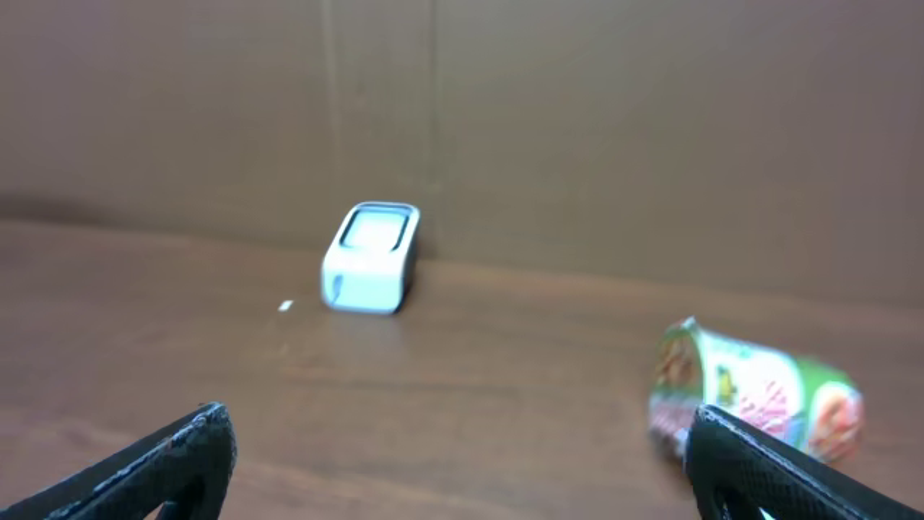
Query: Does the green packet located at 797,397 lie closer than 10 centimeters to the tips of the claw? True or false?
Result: false
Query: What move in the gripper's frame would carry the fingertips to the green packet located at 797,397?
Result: 21.8 centimeters to the right; 13.5 centimeters down; 16.5 centimeters forward
